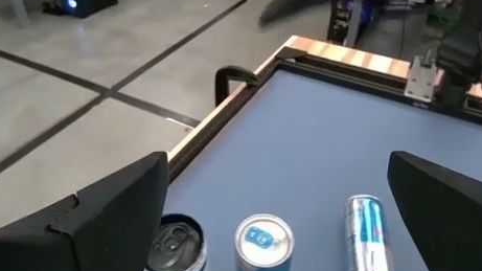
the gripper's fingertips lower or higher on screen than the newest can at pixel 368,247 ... higher
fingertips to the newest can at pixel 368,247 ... 33.3cm
